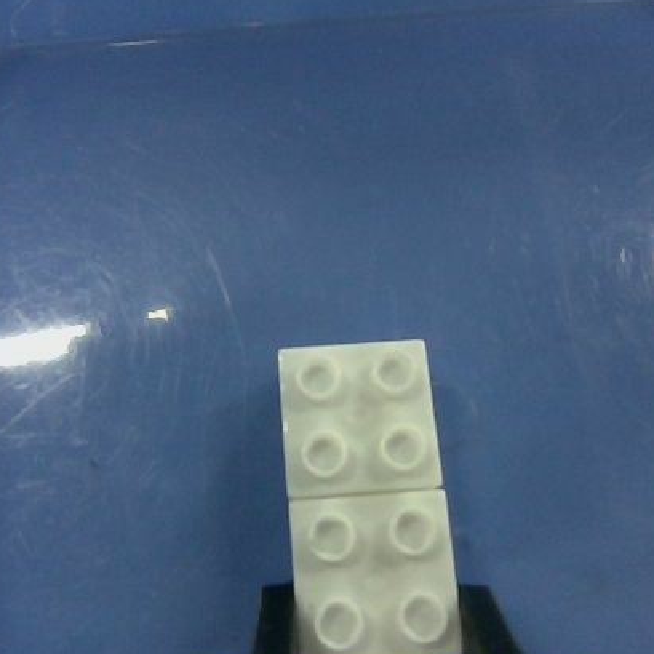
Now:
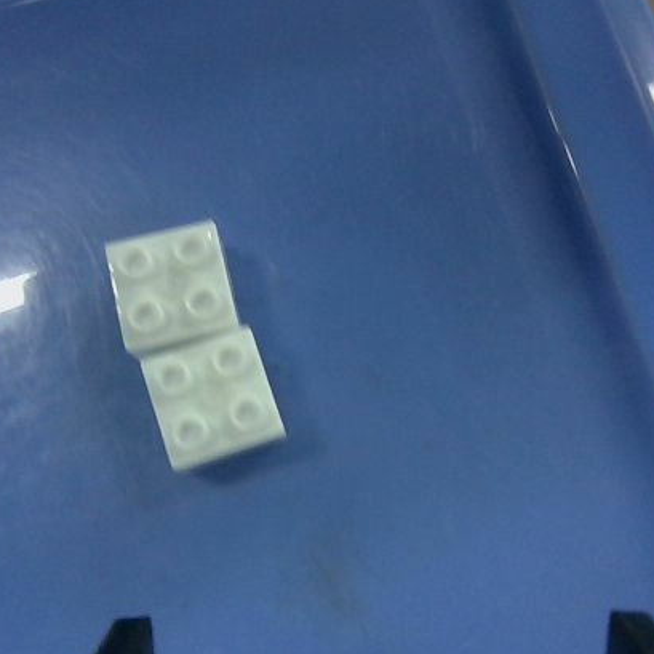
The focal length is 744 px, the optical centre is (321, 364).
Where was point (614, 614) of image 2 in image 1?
on the gripper
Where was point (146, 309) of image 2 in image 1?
[323, 444]
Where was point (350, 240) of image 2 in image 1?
[579, 388]
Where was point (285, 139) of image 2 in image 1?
[506, 248]
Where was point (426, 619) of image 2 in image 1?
out of view
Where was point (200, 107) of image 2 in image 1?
[404, 193]
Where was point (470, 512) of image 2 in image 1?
out of view
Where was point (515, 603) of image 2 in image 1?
out of view
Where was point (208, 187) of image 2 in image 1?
[403, 292]
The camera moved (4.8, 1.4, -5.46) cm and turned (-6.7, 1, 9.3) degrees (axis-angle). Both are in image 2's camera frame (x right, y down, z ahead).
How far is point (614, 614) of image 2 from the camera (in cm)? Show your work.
Match in image 1: it moves with the camera, so can't triangulate
Depth ≈ 14.3 cm
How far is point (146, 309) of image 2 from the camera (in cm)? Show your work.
Match in image 1: (323, 444)
Lens distortion: small
Corrected for the turn = (323, 444) rotated by (6.7, -1, -9.3) degrees = (316, 357)
Shift in x = 316 − 146 = 170 px
Pixels from centre = 316 − 321 = -5 px
Depth = (focal length × move right − pixels from centre × move ahead) / shift = (744 × 4.8 − (-5) × (-5.46)) / 170 = (3571.2 − 27.3) / 170 = 3543.9 / 170 = 20.8 cm
